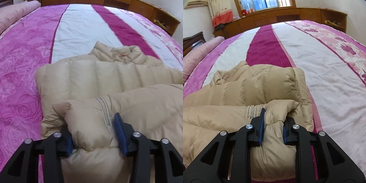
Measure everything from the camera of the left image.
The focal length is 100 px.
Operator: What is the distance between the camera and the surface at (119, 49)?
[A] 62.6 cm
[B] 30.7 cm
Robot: B
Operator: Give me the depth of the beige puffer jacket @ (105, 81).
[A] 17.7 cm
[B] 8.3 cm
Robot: A
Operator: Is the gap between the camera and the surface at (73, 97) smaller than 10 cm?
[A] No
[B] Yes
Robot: A
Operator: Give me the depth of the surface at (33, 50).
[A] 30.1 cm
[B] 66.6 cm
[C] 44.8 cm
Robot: A
